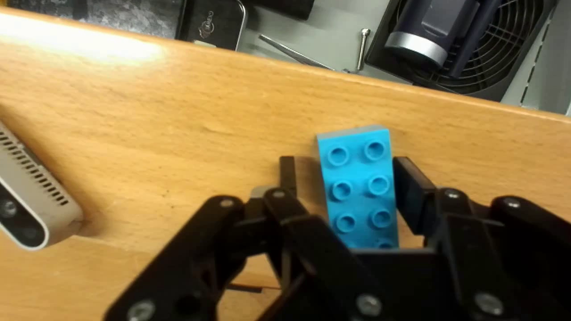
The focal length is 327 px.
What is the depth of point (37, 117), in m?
0.179
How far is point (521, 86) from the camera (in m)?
0.330
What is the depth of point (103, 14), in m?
0.294
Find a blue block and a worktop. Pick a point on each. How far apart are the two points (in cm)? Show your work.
Blue block: at (361, 191), depth ≈ 15.7 cm
Worktop: at (178, 111), depth ≈ 17.5 cm
Difference in the image plane ≈ 10.2 cm
Depth difference = 17.5 - 15.7 = 1.8 cm
Distance = √(difference in the image plane² + depth difference²) = √(10.2² + 1.8²) = 10.4 cm
